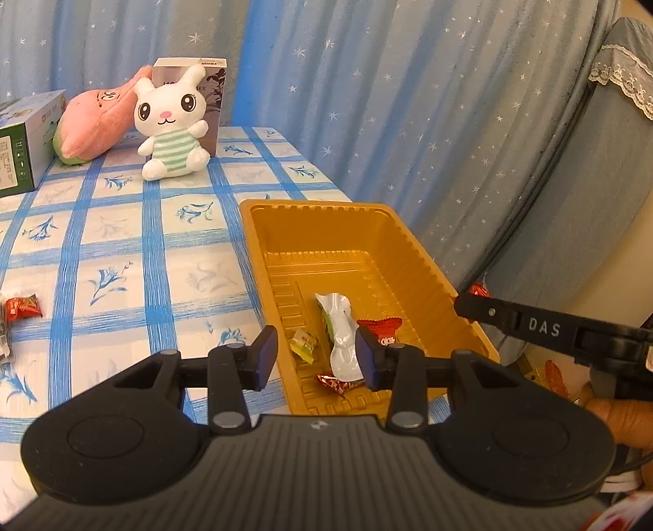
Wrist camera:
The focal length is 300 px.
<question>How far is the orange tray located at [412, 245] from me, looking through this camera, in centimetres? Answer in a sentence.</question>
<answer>The distance from the camera to the orange tray located at [412, 245] is 37.8 cm.</answer>
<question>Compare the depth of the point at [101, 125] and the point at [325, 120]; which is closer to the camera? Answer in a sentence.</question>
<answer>In the comparison between the point at [101, 125] and the point at [325, 120], the closer to the camera is the point at [101, 125].</answer>
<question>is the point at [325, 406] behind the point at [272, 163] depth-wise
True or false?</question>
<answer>false</answer>
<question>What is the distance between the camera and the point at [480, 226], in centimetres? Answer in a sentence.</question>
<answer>The distance from the camera to the point at [480, 226] is 112.5 cm.</answer>
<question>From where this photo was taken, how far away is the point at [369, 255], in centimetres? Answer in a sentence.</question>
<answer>The point at [369, 255] lies at roughly 44.2 cm from the camera.</answer>
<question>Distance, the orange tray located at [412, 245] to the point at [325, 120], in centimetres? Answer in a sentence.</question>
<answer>The Euclidean distance from the orange tray located at [412, 245] to the point at [325, 120] measures 54.0 cm.</answer>
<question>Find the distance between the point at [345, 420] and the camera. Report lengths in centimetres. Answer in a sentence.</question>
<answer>The camera is separated from the point at [345, 420] by 6.1 cm.</answer>
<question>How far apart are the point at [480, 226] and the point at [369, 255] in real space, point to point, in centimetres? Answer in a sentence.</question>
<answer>The estimated distance from the point at [369, 255] to the point at [480, 226] is 91.0 cm.</answer>
